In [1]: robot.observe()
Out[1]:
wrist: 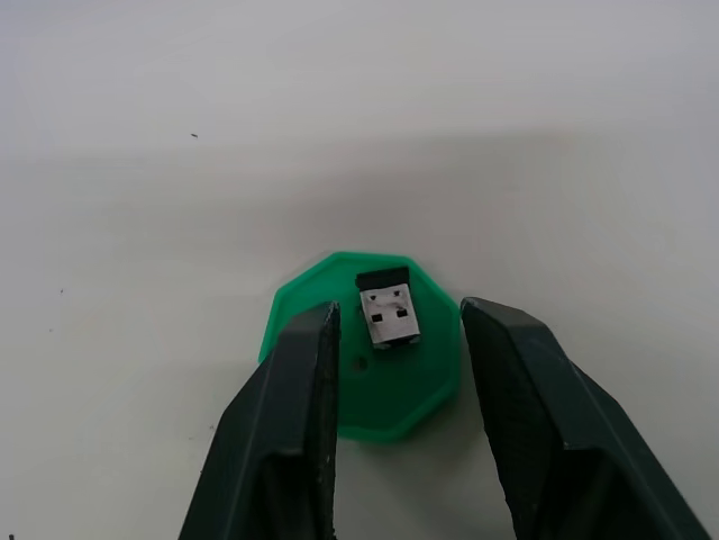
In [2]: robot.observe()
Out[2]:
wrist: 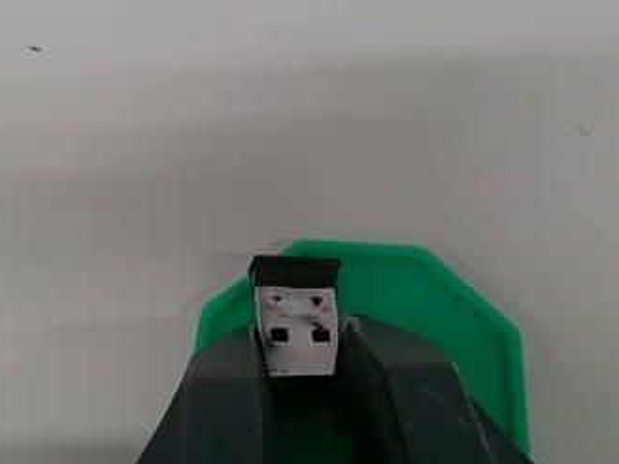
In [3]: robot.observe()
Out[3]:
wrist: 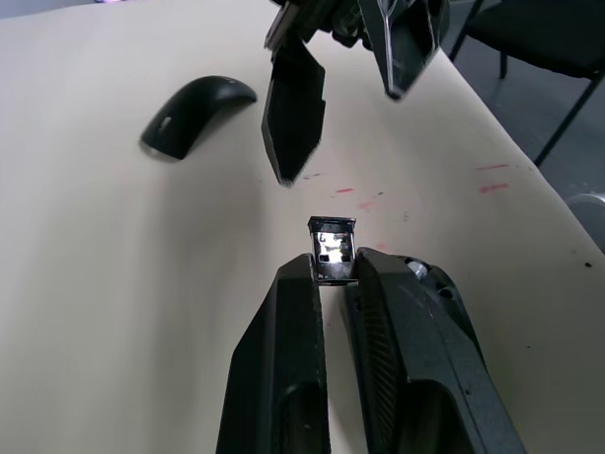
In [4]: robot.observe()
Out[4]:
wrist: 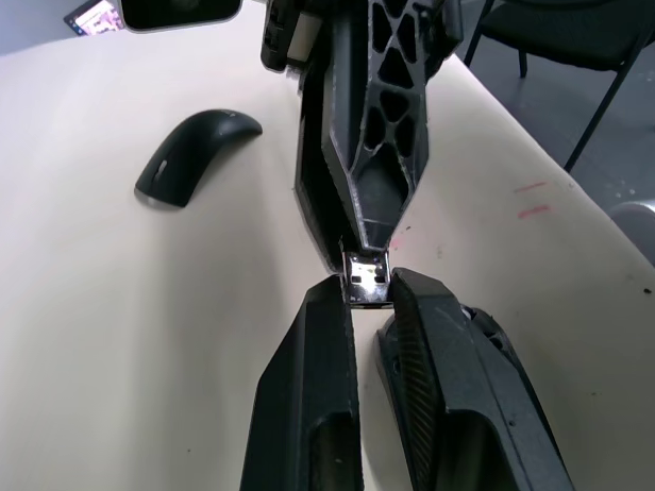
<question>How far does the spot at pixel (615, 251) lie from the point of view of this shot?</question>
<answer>22.4 cm, roughly.</answer>
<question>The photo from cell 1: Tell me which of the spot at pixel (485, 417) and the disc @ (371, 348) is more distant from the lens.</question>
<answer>The disc @ (371, 348), I'd say.</answer>
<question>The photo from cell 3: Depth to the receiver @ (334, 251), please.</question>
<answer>It's 10.4 cm away.</answer>
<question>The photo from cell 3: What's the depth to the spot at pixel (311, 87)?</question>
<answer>Roughly 17.9 cm.</answer>
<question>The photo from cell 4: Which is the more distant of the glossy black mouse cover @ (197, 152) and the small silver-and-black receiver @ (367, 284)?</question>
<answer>Looks like the glossy black mouse cover.</answer>
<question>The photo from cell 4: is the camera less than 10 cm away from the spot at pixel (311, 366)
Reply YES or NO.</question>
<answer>YES</answer>
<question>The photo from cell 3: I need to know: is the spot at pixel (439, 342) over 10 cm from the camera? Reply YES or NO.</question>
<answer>NO</answer>
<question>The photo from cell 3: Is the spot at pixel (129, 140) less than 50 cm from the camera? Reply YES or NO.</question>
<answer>YES</answer>
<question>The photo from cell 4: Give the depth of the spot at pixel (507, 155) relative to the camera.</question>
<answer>28.5 cm, roughly.</answer>
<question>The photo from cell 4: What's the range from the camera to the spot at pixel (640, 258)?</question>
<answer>Around 21.8 cm.</answer>
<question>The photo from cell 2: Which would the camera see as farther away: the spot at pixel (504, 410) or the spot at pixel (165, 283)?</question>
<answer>The more distant is the spot at pixel (165, 283).</answer>
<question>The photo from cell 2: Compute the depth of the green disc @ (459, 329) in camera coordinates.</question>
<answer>11.2 cm.</answer>
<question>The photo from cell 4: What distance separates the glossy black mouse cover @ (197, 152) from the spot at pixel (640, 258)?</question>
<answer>My estimate is 29.8 cm.</answer>
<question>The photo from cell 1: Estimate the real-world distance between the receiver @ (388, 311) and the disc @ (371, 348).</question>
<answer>Roughly 1.0 cm in a straight line.</answer>
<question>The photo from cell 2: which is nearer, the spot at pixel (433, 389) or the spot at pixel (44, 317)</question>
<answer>It's the spot at pixel (433, 389).</answer>
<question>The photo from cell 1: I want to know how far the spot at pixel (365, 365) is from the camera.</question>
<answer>Estimated at 10.4 cm.</answer>
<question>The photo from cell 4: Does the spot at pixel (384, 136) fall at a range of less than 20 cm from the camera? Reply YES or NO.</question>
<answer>YES</answer>
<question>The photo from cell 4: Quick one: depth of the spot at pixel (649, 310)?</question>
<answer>Estimated at 19.9 cm.</answer>
